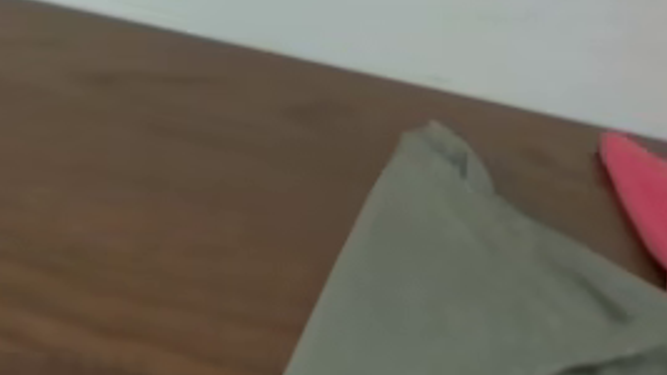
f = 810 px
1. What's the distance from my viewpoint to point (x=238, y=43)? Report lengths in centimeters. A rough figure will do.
60 cm
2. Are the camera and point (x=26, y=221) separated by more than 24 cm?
yes
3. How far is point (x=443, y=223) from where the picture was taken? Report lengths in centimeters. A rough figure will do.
43 cm
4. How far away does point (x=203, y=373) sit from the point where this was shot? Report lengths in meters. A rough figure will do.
0.33 m
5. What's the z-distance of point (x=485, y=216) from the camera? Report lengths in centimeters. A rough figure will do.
44 cm
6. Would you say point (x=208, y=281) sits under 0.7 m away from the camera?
yes
